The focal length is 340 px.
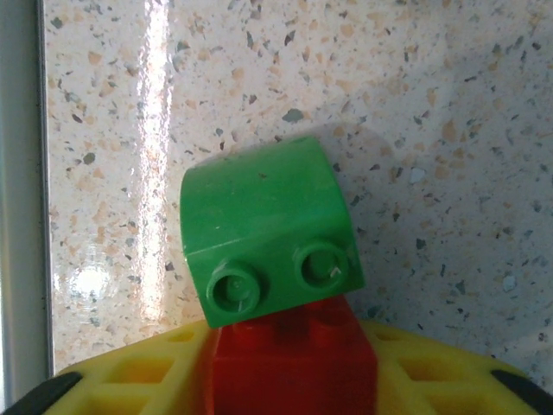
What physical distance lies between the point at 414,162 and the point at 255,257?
0.053 m

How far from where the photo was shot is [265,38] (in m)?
0.083

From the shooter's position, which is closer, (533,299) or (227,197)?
(227,197)

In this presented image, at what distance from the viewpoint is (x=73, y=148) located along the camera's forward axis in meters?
0.087

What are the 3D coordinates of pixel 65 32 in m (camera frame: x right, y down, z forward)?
(-0.052, -0.044, 0.083)

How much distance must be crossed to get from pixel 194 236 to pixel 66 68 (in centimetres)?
5.9

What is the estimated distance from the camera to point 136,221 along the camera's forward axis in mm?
90

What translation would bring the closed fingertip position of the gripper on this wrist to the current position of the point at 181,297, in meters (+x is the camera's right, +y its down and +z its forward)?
(-0.028, -0.010, 0.001)

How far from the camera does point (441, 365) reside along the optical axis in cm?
6.9

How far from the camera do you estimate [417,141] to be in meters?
0.088

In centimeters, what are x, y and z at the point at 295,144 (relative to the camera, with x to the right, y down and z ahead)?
(0.4, -1.6, 8.0)

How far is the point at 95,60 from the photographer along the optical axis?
0.084m

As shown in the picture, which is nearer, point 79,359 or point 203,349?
point 203,349

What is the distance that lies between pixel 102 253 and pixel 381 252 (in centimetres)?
7.6

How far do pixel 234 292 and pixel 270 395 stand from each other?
0.023 meters

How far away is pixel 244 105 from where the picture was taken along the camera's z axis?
0.086 m

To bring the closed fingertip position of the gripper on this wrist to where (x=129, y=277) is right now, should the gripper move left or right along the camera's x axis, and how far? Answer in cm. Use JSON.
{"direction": "left", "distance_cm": 4.2}

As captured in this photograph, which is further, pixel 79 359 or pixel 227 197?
pixel 79 359

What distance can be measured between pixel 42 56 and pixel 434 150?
103 mm

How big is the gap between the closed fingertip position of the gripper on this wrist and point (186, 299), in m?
0.029

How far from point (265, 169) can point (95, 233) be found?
5.2 cm

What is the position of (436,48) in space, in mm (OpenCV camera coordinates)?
(40, -41, 84)

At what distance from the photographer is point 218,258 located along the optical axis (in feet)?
0.203

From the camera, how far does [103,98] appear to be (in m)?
0.085
